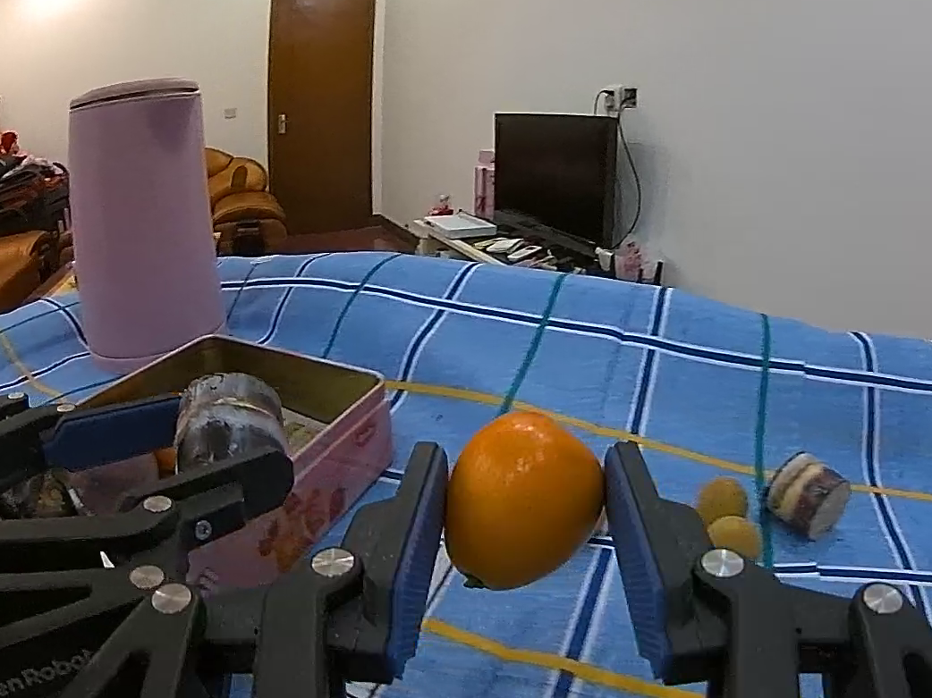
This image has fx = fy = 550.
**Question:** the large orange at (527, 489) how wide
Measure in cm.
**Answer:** My estimate is 3.1 centimeters.

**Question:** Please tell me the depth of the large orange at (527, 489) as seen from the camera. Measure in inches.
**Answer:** I'd say 4.2 inches.

